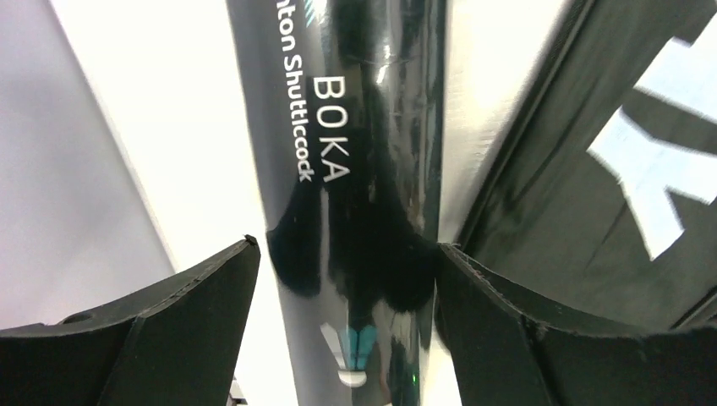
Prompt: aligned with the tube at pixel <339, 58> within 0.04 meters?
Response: no

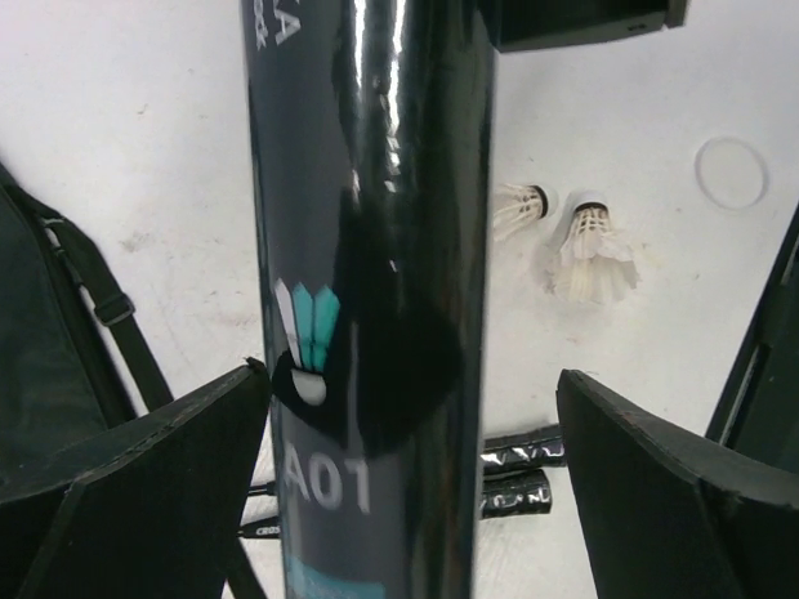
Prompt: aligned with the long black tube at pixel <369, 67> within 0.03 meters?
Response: no

